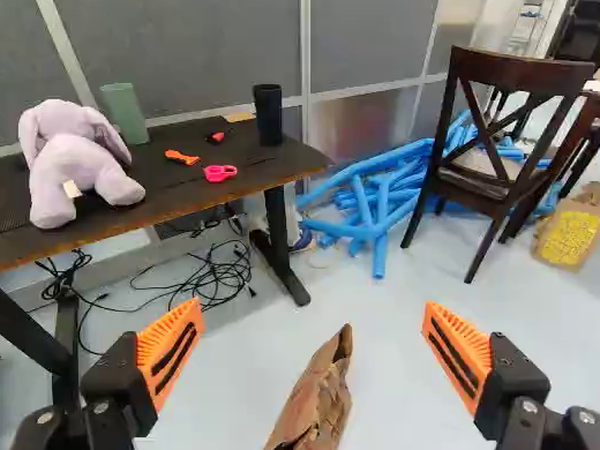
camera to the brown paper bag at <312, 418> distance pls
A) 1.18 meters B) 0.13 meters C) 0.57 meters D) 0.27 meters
C) 0.57 meters
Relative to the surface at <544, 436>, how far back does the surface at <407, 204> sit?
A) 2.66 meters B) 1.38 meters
B) 1.38 meters
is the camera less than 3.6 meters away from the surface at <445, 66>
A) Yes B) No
A) Yes
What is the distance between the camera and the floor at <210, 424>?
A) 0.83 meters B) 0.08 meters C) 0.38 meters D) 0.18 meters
A) 0.83 meters
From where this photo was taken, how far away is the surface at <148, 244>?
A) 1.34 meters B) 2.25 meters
A) 1.34 meters
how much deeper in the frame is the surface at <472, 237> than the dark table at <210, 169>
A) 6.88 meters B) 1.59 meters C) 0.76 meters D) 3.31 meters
C) 0.76 meters
